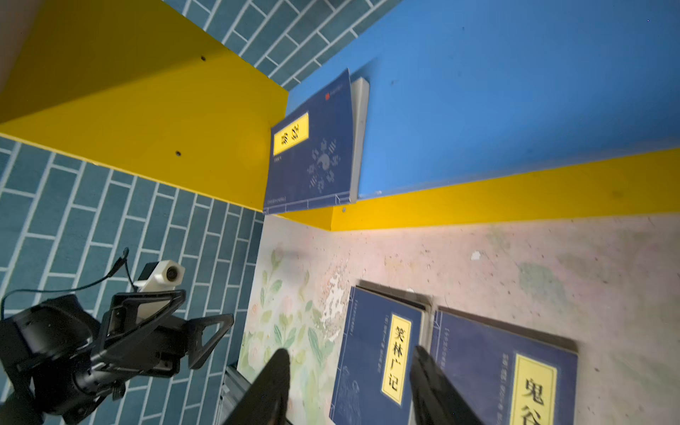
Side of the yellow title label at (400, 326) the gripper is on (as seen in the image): left
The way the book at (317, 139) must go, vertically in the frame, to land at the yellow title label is down.
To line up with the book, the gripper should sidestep left.
